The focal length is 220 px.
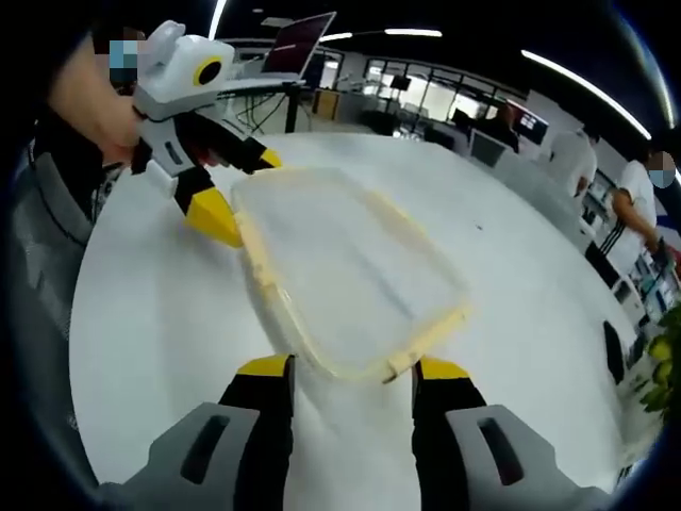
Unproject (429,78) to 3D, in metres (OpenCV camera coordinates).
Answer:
(1.916, -4.355, 3.865)

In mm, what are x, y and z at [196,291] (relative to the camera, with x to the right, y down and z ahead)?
(-129, 27, 157)

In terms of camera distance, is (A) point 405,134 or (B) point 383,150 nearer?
(B) point 383,150

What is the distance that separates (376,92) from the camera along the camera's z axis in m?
4.272

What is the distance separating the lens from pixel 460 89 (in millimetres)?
3821

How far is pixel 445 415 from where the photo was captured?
0.180 feet

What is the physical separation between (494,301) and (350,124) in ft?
17.302

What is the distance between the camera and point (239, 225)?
0.138m

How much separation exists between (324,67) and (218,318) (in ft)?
19.016

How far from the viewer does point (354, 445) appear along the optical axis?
0.342ft

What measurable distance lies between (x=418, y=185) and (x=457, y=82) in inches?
231.64

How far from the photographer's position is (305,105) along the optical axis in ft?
14.169

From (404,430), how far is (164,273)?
23.7 centimetres

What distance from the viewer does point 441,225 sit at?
12.41 inches

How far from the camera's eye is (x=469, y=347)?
0.563 feet

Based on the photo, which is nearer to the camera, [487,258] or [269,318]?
[269,318]

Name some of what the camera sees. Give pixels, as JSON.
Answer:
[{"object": "laptop", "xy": [303, 43]}, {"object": "container", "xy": [351, 265]}]

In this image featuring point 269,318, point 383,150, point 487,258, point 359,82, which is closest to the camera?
point 269,318
